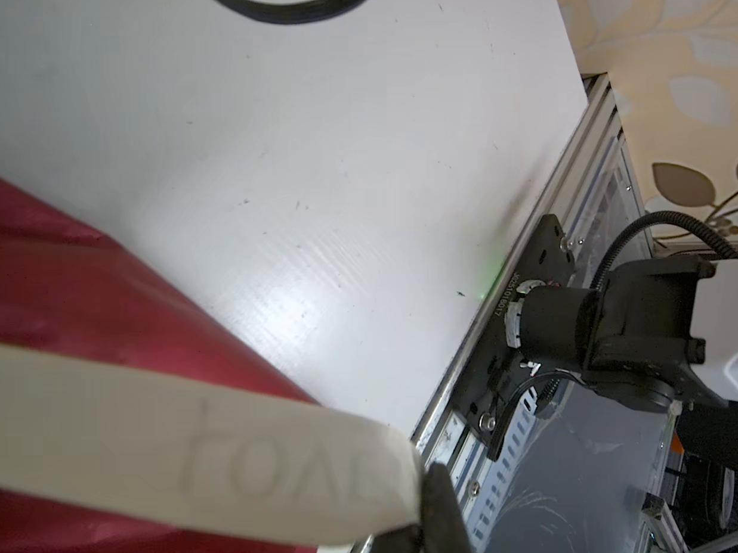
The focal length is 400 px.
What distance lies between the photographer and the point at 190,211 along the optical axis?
7.32 inches

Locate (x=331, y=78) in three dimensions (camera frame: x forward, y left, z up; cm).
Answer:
(22.2, 1.9, 10.3)

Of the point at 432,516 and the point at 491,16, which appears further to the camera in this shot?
the point at 491,16

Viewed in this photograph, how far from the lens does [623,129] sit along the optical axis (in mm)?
473

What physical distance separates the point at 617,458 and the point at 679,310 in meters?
0.383

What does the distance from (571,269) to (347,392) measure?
0.271 m

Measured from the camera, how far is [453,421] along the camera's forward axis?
0.300 meters

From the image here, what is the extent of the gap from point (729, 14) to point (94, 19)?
1.654ft

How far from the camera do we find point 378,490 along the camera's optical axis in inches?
3.11

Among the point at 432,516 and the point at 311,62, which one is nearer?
the point at 432,516

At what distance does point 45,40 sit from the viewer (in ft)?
0.510

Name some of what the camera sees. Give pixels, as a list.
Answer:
- cream ribbon (100,428)

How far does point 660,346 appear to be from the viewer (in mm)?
213

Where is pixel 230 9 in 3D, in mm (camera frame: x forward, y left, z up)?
(189, 62, 115)

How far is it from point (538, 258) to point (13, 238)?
1.105ft

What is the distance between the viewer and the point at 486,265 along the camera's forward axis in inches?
12.41

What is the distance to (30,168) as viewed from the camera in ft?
0.512

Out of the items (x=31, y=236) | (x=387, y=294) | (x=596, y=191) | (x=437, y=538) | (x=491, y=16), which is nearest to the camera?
(x=437, y=538)
